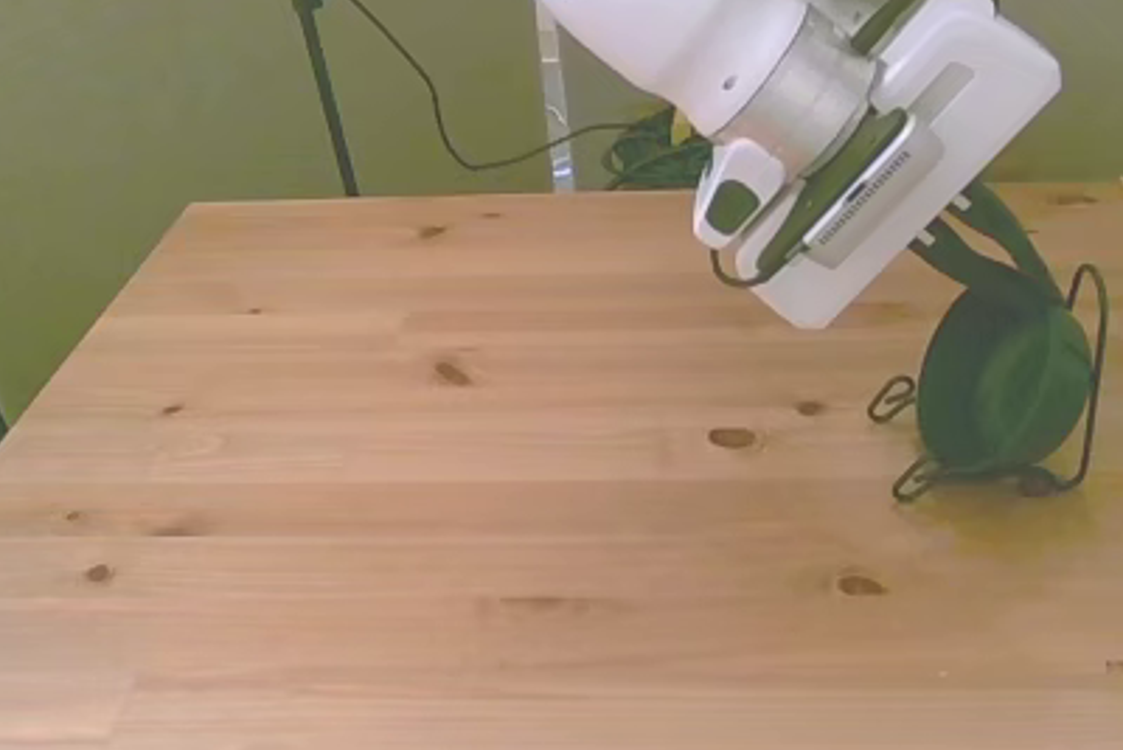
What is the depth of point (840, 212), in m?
0.59
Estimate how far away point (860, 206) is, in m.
0.59
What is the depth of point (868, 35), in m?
0.56
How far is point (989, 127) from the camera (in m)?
0.56
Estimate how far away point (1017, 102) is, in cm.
55.6
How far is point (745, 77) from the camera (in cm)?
53.5
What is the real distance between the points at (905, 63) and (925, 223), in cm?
9.3
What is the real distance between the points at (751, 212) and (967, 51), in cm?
13.4
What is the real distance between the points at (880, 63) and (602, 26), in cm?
14.3
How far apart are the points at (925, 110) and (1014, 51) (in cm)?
5.2
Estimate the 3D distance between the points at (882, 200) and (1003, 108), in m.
0.08
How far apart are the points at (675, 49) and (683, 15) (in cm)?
1.7
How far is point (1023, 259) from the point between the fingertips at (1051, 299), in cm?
3.9
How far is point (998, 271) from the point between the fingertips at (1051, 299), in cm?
4.3
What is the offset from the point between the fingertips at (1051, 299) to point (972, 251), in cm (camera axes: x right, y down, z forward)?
-5.1, -2.7, -2.3
